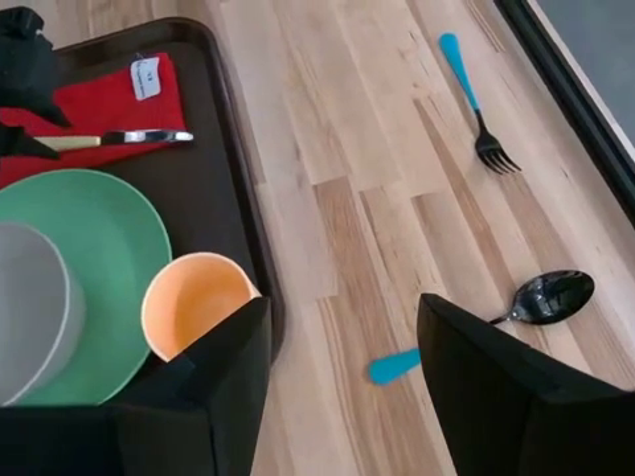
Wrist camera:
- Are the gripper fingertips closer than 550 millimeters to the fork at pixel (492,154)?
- yes
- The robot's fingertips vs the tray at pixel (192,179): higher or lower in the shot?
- lower
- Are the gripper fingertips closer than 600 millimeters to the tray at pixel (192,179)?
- yes
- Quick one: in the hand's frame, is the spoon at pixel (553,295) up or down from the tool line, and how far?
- down by 115 millimeters
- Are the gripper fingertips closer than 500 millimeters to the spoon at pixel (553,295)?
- yes
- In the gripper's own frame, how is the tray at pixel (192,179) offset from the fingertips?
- left by 129 millimeters, down by 46 millimeters, forward by 359 millimeters
